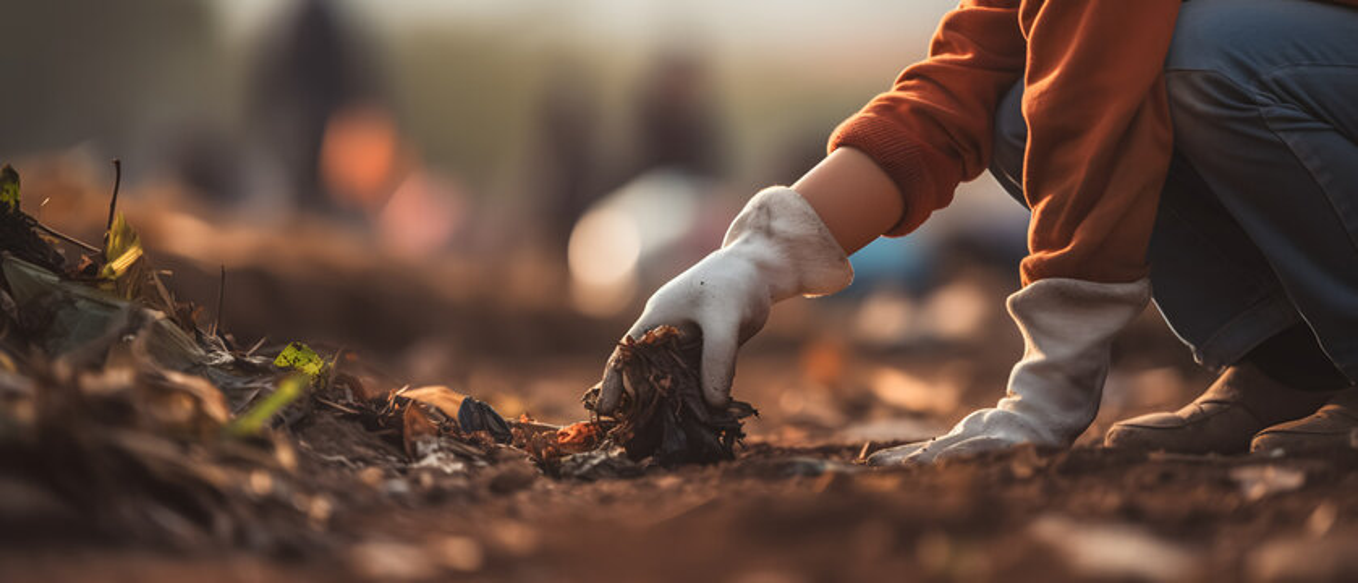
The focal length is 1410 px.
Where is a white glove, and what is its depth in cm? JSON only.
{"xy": [1043, 370], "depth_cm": 89.9}
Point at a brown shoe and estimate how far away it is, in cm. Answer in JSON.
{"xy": [1219, 415], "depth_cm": 97.6}
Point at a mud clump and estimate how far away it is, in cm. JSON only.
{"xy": [669, 402], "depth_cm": 87.9}
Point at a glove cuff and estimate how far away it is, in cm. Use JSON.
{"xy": [789, 245], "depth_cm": 92.4}
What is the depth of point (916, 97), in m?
0.954
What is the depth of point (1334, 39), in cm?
88.7
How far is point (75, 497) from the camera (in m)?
0.620
